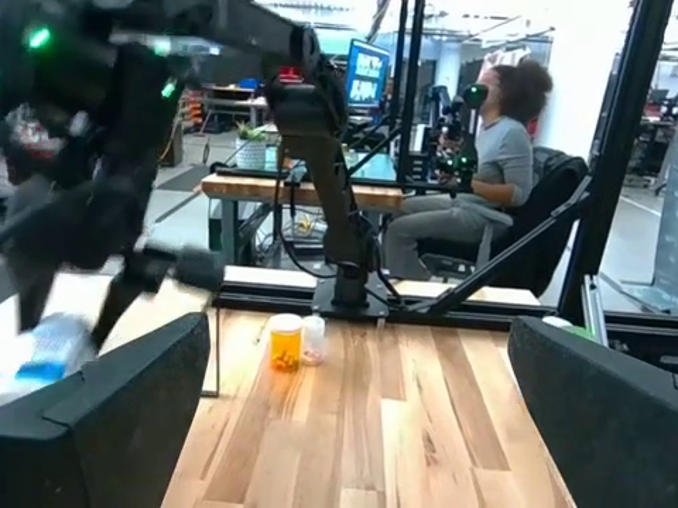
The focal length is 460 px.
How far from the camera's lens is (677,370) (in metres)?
0.807

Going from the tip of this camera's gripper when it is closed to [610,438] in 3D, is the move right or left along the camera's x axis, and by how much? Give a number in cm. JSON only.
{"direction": "right", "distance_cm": 3.8}

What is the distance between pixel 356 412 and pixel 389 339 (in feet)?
0.655

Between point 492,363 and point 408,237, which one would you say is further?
point 408,237

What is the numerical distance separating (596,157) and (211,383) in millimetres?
662

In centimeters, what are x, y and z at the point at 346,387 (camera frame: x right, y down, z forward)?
(1.0, 18.3, 62.7)

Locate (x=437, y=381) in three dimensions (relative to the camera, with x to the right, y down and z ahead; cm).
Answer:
(14.0, 18.3, 65.7)

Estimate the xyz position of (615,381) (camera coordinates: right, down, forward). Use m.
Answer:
(0.045, 0.021, 0.075)

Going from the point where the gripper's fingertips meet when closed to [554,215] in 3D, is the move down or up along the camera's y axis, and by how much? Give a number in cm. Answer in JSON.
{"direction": "up", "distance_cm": 8.3}

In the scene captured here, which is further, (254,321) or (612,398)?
(254,321)

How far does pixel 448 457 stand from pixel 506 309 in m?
0.393

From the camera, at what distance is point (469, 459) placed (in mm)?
519

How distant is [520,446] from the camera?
543 millimetres

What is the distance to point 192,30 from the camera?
0.293 meters

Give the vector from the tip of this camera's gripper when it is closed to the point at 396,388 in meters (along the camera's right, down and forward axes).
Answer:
(0.071, 0.166, 0.522)

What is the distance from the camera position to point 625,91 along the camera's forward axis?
26.25 inches

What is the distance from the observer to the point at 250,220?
225.8cm

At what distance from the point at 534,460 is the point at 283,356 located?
1.119 feet

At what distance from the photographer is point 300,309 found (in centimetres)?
81.1

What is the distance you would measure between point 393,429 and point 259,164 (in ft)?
5.356

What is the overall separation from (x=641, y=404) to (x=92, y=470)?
0.263 ft

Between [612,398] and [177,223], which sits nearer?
[612,398]

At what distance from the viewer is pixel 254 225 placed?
91.83 inches

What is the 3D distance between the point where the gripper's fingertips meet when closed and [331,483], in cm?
42.4

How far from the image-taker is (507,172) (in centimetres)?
183.9

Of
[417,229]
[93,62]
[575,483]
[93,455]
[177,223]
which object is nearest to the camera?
[93,455]

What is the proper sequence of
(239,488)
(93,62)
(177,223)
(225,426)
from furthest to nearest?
(177,223)
(225,426)
(239,488)
(93,62)
